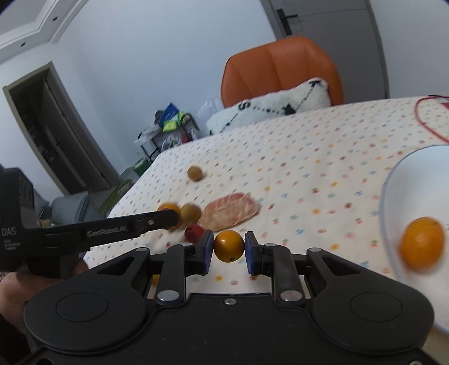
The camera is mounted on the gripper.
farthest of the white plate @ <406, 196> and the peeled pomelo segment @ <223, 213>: peeled pomelo segment
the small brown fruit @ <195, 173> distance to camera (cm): 35.5
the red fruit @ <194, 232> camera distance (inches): 9.4
